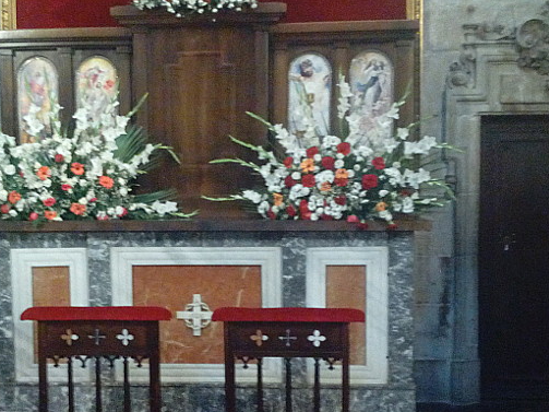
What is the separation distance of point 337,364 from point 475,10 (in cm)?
272

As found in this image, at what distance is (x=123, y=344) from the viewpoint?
3359mm

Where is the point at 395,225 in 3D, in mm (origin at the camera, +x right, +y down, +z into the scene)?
(671, 111, 4228)

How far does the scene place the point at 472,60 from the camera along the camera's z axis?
5372 mm

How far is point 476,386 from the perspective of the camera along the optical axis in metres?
5.49

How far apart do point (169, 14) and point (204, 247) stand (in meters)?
1.68

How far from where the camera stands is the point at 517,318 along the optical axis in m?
5.60

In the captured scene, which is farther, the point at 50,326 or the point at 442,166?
the point at 442,166

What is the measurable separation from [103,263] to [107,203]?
0.36 m

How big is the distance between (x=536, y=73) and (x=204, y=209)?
2.48 meters

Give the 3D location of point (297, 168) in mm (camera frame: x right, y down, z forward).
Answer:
(130, -213, 4373)

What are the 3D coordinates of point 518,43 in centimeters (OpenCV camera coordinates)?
(167, -111, 532)

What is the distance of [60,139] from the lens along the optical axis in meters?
4.36

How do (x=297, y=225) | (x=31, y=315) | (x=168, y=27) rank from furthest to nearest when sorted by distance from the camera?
(x=168, y=27) → (x=297, y=225) → (x=31, y=315)

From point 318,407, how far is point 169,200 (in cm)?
209

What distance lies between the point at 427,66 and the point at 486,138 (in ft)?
2.18

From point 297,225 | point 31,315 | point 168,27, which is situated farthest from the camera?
point 168,27

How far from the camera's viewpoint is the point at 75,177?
14.3 feet

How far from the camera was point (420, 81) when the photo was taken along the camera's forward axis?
5.42m

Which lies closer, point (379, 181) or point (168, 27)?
point (379, 181)

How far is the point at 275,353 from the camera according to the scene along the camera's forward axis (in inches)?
132

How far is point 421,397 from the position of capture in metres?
5.50
